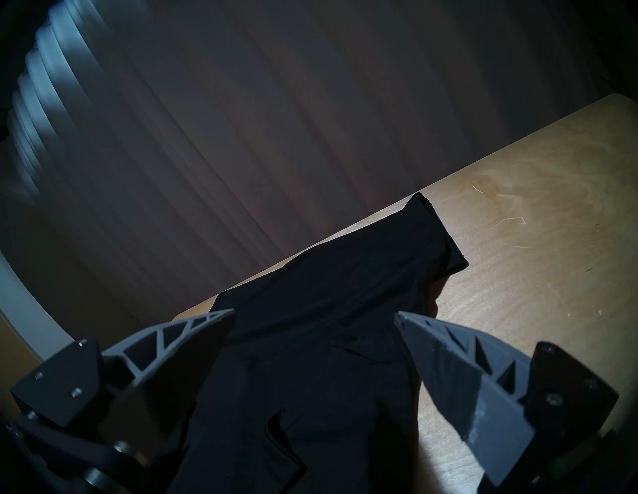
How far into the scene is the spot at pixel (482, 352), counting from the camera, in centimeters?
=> 6.8 centimeters
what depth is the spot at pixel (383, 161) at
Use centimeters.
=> 89.0 centimeters
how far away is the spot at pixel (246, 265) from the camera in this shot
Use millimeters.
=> 1297 millimeters
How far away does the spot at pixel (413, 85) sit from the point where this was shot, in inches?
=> 28.7 inches
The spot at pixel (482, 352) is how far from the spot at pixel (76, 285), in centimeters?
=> 263.4 centimeters
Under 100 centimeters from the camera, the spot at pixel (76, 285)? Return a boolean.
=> false
